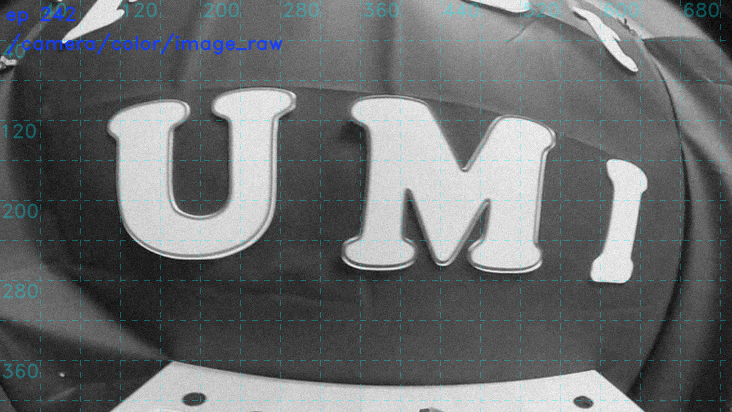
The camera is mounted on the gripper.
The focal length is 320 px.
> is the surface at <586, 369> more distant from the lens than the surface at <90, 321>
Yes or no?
yes
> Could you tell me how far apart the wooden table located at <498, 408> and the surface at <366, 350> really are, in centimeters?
32.5 centimetres
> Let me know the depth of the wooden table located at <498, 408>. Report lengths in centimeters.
47.3 centimetres
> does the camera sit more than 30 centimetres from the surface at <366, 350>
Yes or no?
yes
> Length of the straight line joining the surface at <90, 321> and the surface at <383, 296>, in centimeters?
64.3 centimetres
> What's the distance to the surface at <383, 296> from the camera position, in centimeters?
49.6 centimetres
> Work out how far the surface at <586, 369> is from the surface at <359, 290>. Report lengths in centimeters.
65.0 centimetres
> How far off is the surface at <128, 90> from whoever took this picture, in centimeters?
44.0 centimetres
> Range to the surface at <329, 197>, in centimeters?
47.4 centimetres
